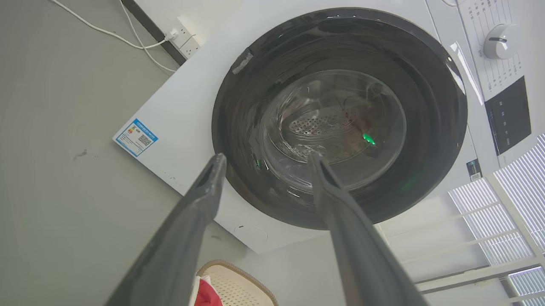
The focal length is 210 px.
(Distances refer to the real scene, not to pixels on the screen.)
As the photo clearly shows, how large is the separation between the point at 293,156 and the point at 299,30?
303mm

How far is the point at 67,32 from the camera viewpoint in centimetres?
64.0

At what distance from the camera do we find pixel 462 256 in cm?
119.9

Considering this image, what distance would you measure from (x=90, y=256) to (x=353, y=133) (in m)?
0.64

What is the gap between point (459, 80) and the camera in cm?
35.5

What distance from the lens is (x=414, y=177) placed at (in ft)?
1.49

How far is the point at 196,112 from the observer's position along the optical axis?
484mm

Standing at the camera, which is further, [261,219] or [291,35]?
[261,219]

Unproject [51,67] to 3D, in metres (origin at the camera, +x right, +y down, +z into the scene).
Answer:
(-0.622, -0.225, 0.554)

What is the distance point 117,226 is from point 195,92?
382mm

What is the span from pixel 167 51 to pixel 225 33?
32.86 inches

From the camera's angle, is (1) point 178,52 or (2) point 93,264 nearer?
(2) point 93,264

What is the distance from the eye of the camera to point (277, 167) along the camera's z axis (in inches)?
21.43

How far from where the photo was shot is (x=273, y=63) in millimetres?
382

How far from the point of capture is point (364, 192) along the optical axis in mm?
514

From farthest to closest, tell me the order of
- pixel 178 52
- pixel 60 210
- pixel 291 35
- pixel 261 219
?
pixel 178 52 → pixel 261 219 → pixel 60 210 → pixel 291 35

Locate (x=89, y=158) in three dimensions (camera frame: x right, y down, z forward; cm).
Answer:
(-47.3, 3.1, 52.5)

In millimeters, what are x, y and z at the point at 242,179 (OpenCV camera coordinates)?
(-76, 83, 527)

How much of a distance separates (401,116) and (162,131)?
1.810 ft

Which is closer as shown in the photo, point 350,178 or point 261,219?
point 350,178

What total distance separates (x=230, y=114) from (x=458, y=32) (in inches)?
17.78

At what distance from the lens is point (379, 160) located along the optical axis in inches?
19.31

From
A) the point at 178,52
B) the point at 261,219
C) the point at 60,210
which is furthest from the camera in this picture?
the point at 178,52
